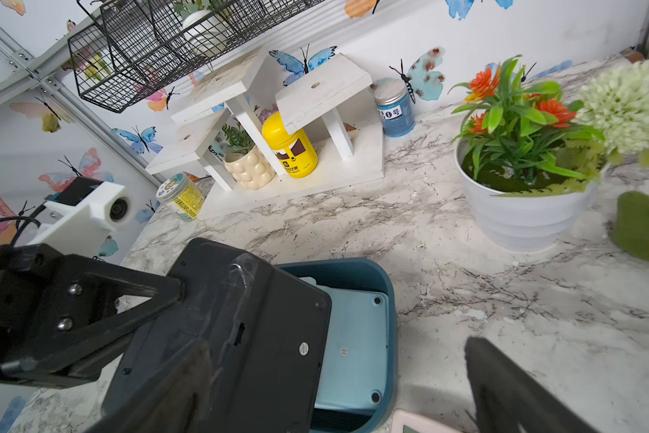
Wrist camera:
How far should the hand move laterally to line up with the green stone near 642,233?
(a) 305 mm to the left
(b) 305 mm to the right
b
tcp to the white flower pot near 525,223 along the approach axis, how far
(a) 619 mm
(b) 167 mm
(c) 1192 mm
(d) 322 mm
b
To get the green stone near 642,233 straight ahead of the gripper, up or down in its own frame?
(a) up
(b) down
b
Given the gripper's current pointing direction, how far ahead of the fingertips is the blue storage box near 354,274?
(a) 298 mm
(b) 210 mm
b
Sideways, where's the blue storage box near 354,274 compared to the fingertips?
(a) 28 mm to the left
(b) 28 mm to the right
b
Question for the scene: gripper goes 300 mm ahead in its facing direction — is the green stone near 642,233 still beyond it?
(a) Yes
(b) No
b
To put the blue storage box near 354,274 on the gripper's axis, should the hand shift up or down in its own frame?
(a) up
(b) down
b
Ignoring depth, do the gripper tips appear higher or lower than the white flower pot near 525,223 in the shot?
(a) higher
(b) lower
b
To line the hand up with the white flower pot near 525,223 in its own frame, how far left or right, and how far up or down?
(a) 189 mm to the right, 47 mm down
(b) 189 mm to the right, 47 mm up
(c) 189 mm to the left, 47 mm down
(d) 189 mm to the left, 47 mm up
a
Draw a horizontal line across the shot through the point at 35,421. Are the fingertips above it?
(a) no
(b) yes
b
